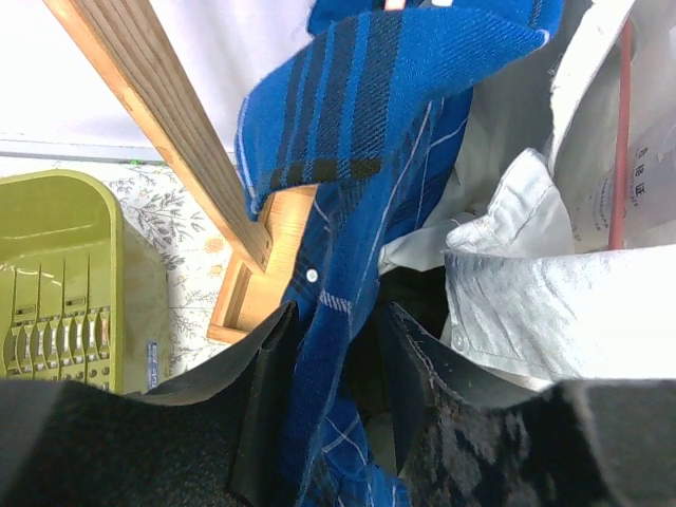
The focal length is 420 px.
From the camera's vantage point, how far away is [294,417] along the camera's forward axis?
0.111 meters

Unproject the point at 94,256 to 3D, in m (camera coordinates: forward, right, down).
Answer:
(0.539, -0.325, -0.003)

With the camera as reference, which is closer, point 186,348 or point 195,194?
point 195,194

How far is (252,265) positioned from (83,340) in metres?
0.228

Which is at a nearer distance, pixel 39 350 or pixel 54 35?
pixel 54 35

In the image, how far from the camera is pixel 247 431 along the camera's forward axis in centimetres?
7.6

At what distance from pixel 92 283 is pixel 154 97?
14.93 inches

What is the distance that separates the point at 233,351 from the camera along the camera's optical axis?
9.8 centimetres

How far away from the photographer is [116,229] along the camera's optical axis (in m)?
0.393

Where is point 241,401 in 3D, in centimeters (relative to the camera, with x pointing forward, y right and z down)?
(7.3, -1.8, 2.6)

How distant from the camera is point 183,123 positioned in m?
0.277

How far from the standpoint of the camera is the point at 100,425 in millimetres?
36

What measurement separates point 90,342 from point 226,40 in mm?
386

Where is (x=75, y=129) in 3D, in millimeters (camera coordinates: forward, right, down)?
(590, -385, -186)

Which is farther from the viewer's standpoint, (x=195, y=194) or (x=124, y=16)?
(x=195, y=194)

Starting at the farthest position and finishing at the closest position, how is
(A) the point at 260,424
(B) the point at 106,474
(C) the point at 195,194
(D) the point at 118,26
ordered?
1. (C) the point at 195,194
2. (D) the point at 118,26
3. (A) the point at 260,424
4. (B) the point at 106,474

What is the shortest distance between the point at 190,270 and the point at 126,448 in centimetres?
54.1

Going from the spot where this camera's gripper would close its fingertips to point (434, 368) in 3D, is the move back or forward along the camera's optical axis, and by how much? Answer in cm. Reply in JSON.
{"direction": "back", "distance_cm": 6.3}

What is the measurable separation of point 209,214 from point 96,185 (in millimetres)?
131

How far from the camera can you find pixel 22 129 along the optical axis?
60.6cm

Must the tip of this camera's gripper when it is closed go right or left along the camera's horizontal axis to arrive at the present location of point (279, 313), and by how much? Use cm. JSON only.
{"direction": "left", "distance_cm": 1.9}

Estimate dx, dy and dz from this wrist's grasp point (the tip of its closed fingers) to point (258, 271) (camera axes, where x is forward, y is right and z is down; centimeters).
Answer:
(37.8, -10.6, -0.1)

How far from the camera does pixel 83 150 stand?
0.618 metres

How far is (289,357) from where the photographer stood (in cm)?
12.2

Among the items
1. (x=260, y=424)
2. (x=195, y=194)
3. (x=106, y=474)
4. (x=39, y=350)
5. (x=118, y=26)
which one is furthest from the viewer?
(x=39, y=350)

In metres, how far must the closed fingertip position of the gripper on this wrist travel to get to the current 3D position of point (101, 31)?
0.174

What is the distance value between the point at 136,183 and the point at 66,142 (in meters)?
0.138
